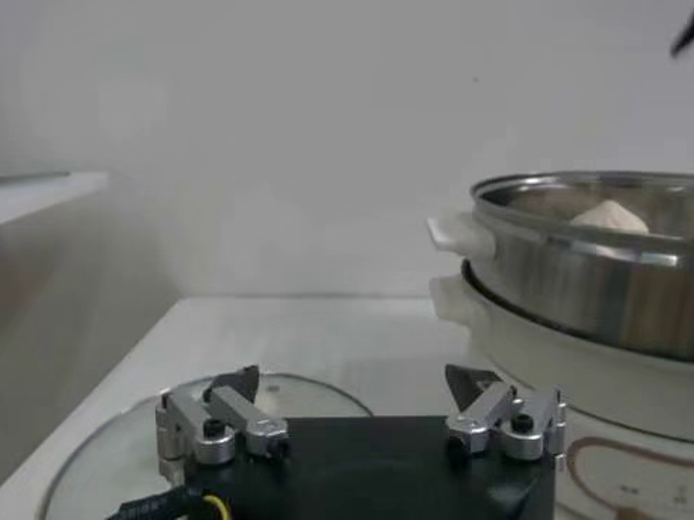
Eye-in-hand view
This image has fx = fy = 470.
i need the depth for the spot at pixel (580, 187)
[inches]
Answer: 19.3 inches.
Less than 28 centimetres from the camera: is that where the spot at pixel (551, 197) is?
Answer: No.
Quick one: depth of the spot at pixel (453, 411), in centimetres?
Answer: 47.3 centimetres.
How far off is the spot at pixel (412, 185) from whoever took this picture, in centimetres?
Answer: 69.4 centimetres.
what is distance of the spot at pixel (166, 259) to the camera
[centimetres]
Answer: 74.9 centimetres.
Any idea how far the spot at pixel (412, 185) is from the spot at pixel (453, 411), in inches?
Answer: 13.6 inches.
